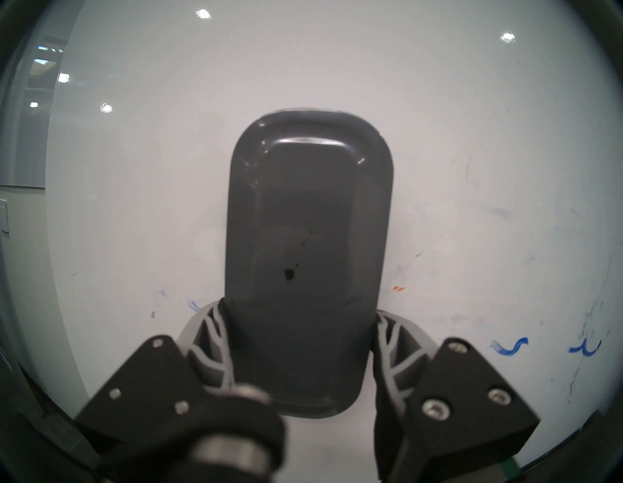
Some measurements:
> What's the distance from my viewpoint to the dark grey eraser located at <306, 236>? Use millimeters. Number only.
86
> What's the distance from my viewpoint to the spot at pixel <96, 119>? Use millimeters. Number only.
113
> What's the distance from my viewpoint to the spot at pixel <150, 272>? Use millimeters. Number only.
125
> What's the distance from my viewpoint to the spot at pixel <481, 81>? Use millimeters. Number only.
82
